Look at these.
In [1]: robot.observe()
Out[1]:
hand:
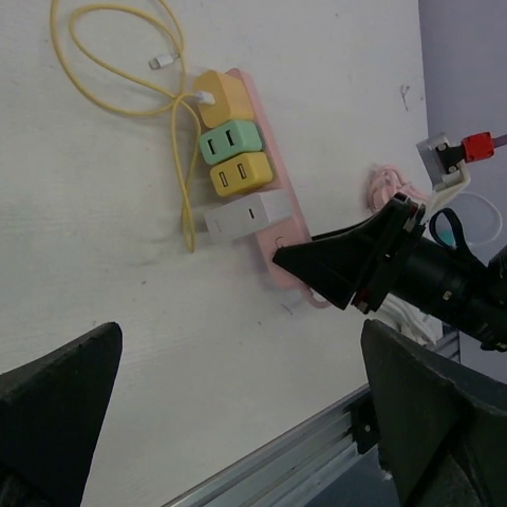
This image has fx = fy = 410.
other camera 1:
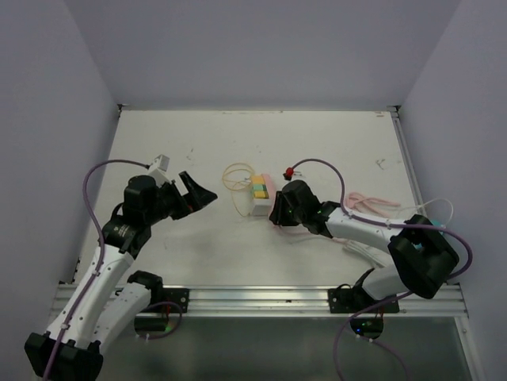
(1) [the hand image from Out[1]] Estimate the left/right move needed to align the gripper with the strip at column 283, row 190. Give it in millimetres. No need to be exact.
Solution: My estimate is 26 millimetres to the right.
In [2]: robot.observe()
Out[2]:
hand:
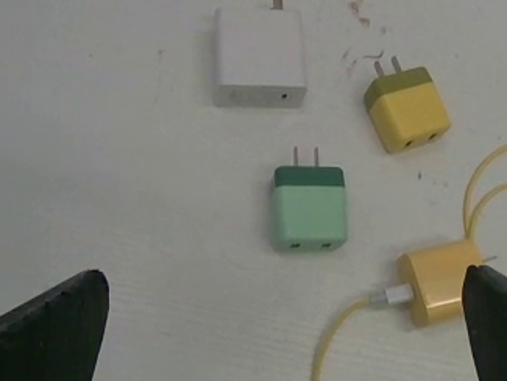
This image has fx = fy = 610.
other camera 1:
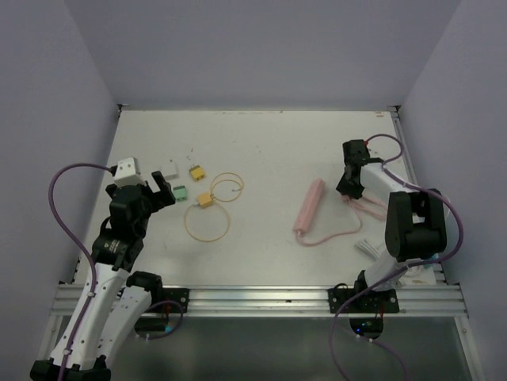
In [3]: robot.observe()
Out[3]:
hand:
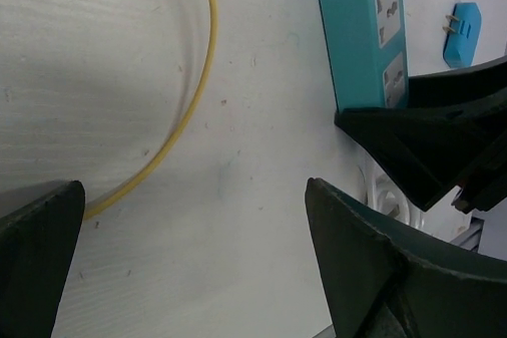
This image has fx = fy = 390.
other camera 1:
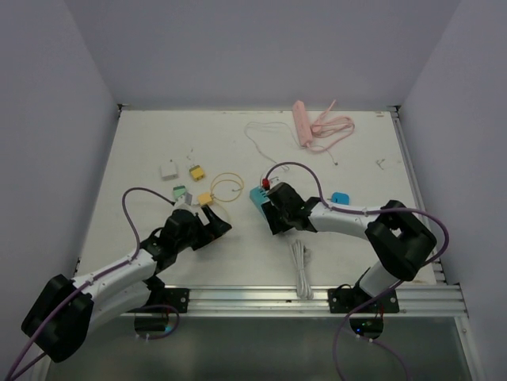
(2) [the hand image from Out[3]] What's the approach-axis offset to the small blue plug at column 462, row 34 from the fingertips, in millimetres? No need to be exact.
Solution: Around 253 millimetres to go.
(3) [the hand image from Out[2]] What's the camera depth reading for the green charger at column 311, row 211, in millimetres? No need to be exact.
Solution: 341 millimetres from the camera.
